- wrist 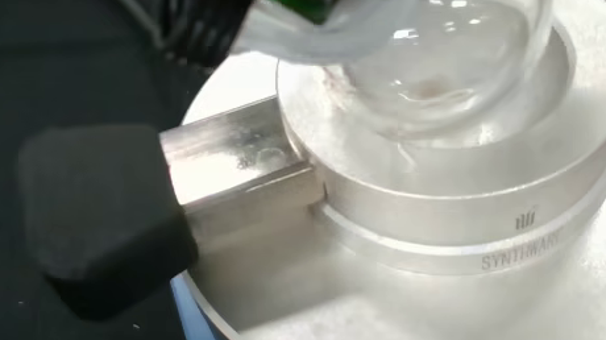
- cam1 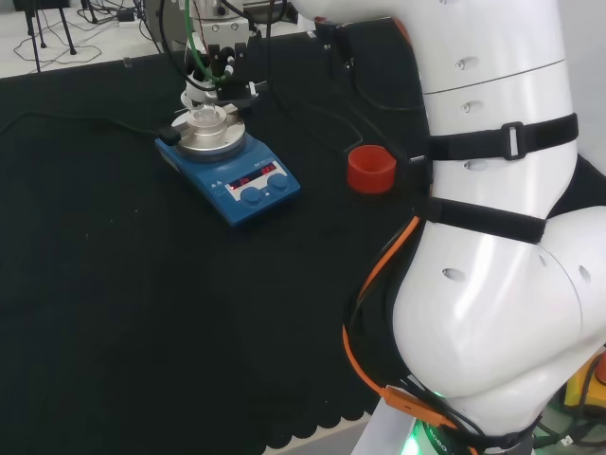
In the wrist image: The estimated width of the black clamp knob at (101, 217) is 1 in.
